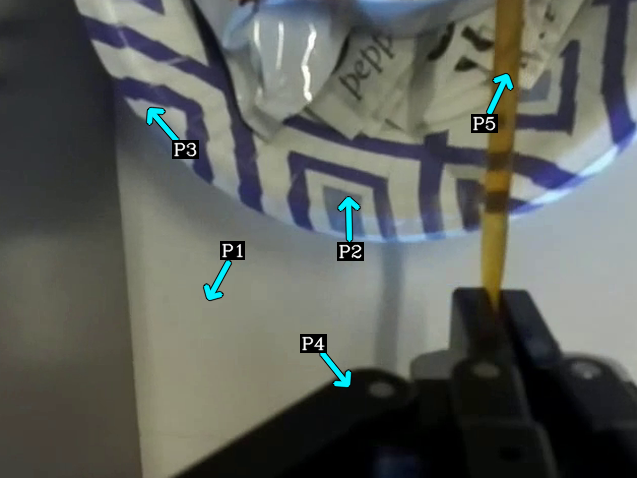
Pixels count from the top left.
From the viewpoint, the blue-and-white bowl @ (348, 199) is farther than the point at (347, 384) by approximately 57 millimeters.
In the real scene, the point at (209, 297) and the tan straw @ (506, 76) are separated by 121 millimeters, point to point.
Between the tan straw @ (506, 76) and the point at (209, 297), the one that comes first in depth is the tan straw @ (506, 76).
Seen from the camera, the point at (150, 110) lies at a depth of 182 millimeters.
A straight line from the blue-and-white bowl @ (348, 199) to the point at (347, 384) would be 66 millimeters long.
